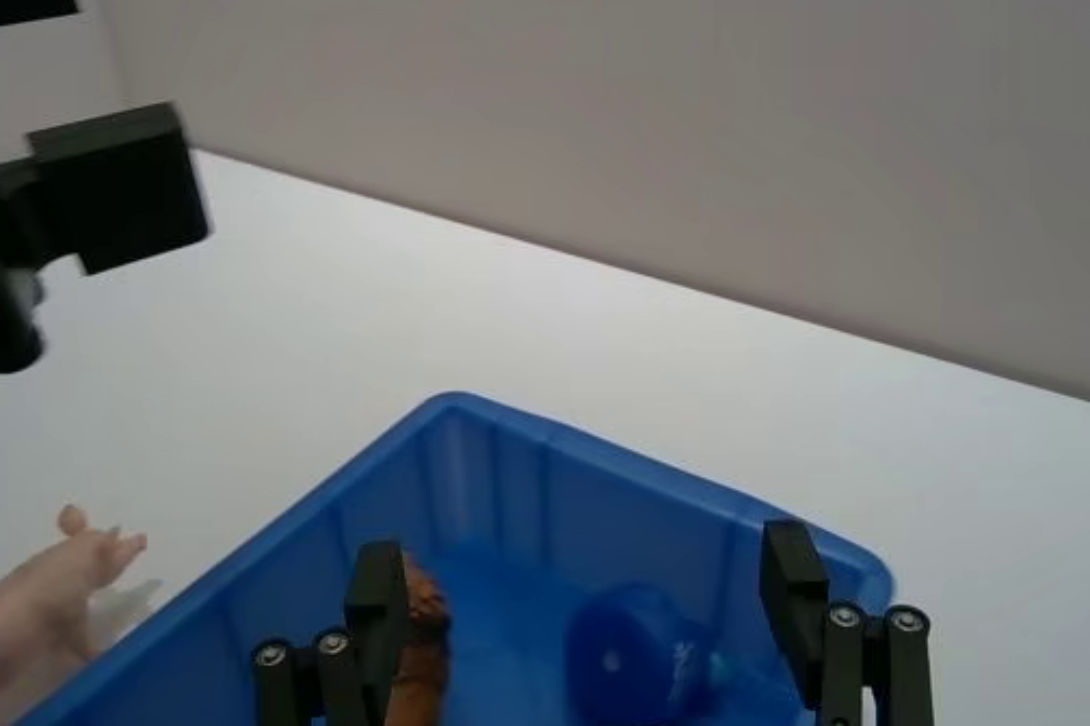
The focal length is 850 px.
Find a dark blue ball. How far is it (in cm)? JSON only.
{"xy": [628, 660], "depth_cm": 27.1}
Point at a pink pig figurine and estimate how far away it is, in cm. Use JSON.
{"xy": [1, 632], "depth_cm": 27.4}
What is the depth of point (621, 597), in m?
0.281
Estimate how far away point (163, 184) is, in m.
0.117
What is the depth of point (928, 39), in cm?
41.4
